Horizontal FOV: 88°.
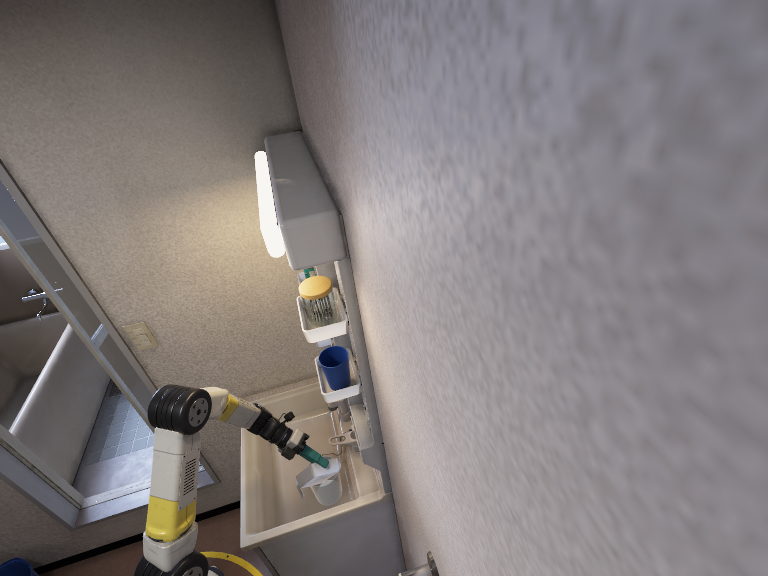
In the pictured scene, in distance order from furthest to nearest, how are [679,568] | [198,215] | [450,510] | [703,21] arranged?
[198,215]
[450,510]
[679,568]
[703,21]

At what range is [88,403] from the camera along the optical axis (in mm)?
2436

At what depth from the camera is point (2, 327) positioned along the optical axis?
2.544 meters

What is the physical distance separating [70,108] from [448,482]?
1.219 meters

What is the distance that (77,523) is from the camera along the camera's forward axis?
1853 mm

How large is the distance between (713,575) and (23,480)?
7.589 ft

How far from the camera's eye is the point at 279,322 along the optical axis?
1535 mm

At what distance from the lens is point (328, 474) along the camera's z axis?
1.278 metres

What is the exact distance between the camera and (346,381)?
1001mm

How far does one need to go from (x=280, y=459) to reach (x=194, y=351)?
568 mm

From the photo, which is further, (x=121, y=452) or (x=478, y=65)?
(x=121, y=452)

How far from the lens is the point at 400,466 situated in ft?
2.749

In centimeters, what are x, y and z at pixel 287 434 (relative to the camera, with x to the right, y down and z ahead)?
(-30.1, 45.6, 123.2)

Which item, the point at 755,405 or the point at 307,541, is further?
the point at 307,541

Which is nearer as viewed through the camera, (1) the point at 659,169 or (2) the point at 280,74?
(1) the point at 659,169

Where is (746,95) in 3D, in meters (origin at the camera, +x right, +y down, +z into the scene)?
(0.064, -0.034, 0.070)

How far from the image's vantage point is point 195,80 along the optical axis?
3.379ft

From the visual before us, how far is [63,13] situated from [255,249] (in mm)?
722

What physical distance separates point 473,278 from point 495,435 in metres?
0.098

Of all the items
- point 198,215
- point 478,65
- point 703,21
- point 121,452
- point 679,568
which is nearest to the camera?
point 703,21

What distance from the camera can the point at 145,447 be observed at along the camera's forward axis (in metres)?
2.271

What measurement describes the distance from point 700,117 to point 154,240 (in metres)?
1.391

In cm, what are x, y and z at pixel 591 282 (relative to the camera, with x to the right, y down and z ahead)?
(6.3, -0.2, 12.1)
